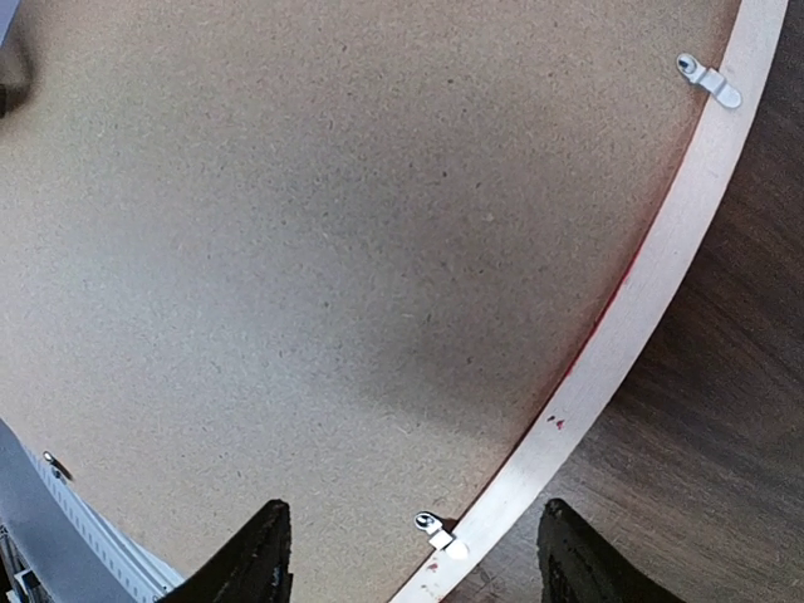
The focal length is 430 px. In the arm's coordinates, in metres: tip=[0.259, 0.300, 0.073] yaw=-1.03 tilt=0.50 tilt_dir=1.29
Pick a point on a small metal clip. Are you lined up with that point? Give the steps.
Small metal clip: pixel (701, 76)
Where the gripper would land: (474, 435)
Gap right in the picture ~ 0.090 m
Gap up in the picture ~ 0.132 m
Picture right, in the arm's axes = (cos(yaw), sin(yaw)) = (cos(-1.03), sin(-1.03)) = (0.515, -0.857)
Picture up, in the arm's axes = (-sin(yaw), cos(yaw)) = (0.857, 0.515)
Move = gap right * picture right + gap up * picture up = 0.090 * (0.515, -0.857) + 0.132 * (0.857, 0.515) = (0.159, -0.009) m
Target = tip + move = (0.259, 0.300) + (0.159, -0.009) = (0.418, 0.291) m
Length of the move = sqrt(0.159**2 + (-0.009)**2) = 0.159 m
Lined up (within 0.02 m)? 0.159 >= 0.02, so no
